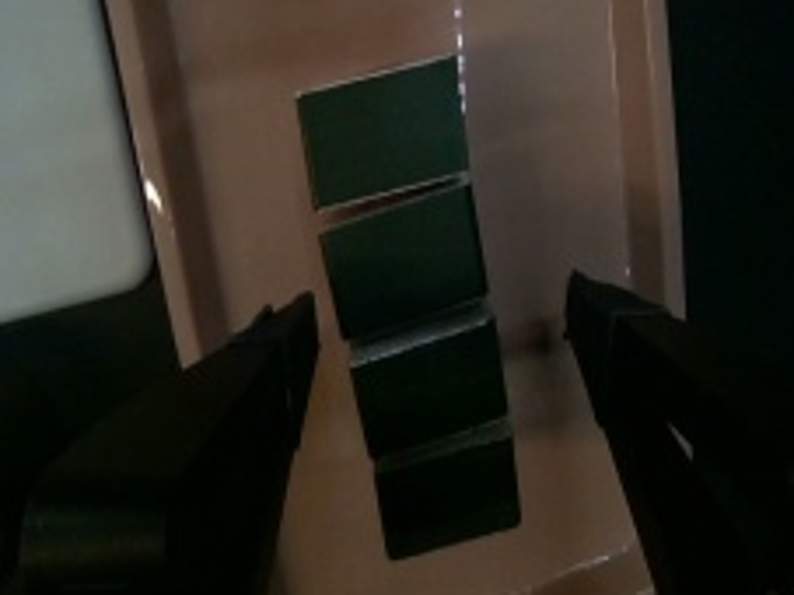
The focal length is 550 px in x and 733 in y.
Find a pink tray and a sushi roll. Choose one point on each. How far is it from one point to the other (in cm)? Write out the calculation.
Pink tray: pixel (211, 12), depth ≈ 15.9 cm
Sushi roll: pixel (414, 292), depth ≈ 12.5 cm
Difference across the image ≈ 8.4 cm
Depth difference = 15.9 - 12.5 = 3.4 cm
Straight-line distance = √(difference across the image² + depth difference²) = √(8.4² + 3.4²) = 9.1 cm
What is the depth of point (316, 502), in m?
0.183
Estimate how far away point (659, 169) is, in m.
0.169
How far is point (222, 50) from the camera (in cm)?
16.1
